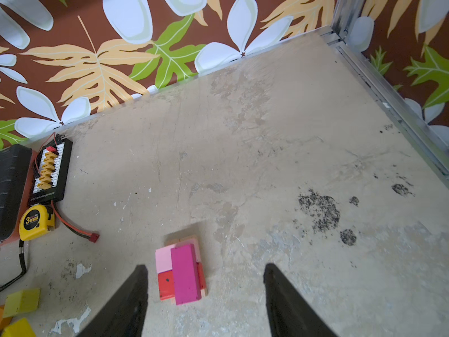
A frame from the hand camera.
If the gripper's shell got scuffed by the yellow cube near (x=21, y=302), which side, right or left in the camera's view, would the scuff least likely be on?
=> right
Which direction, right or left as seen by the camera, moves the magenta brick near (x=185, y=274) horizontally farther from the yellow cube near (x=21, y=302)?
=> right
